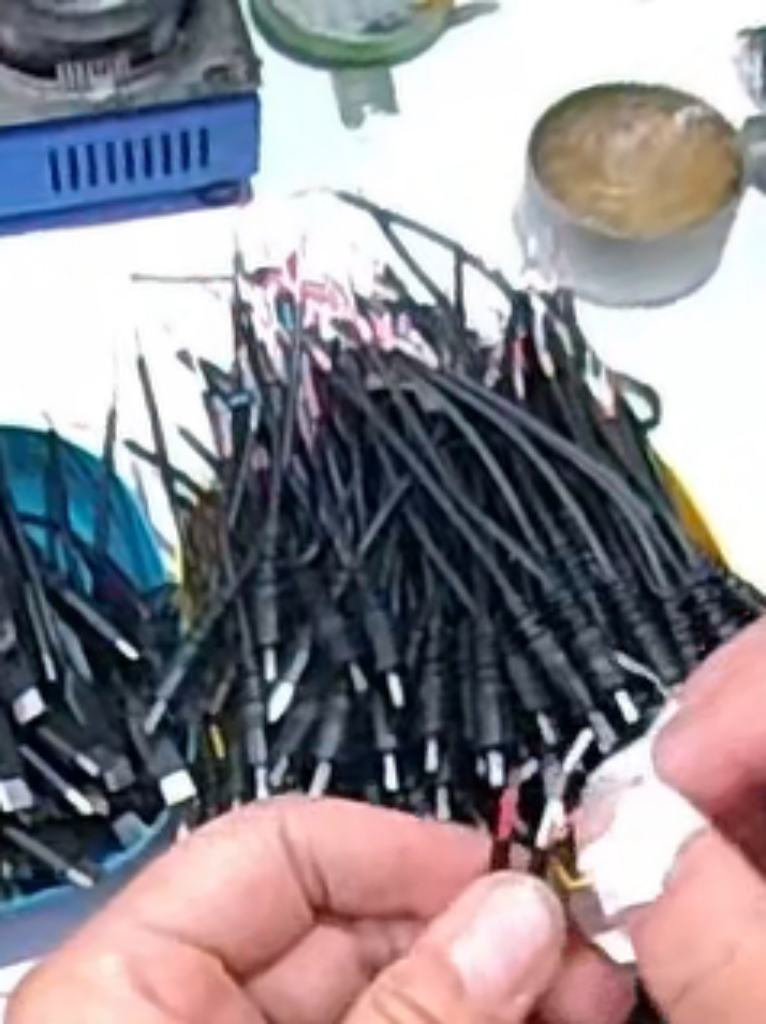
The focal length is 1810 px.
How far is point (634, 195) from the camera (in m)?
0.524
